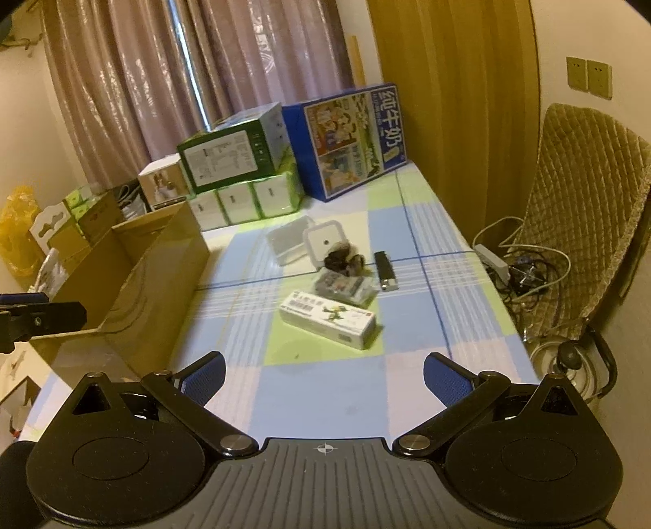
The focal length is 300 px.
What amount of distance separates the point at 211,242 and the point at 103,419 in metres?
0.643

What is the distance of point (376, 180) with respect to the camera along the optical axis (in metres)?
0.711

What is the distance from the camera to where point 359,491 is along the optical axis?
4.4cm

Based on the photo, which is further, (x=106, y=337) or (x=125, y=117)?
(x=125, y=117)

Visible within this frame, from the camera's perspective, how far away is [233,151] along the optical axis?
578 mm

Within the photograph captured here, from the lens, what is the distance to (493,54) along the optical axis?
0.576 meters

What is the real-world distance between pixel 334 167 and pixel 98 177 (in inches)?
75.77

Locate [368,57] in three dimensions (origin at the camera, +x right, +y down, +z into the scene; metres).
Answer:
(0.135, -0.693, 0.750)

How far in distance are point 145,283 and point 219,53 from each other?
1472mm

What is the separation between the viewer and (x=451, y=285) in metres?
0.404

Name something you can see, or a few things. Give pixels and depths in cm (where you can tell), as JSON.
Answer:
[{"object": "medicine box", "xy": [328, 320], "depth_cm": 36.7}, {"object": "padded chair", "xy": [586, 227]}, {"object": "power strip", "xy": [492, 260], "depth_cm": 76.5}]

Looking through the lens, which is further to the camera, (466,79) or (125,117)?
(125,117)

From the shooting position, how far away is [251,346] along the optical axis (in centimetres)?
39.7

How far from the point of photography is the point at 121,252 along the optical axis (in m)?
0.575

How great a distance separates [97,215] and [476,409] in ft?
5.308

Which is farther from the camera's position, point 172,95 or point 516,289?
point 172,95

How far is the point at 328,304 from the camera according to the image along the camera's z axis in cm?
38.9

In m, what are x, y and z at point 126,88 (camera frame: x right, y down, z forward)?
(-1.156, -1.128, 1.231)
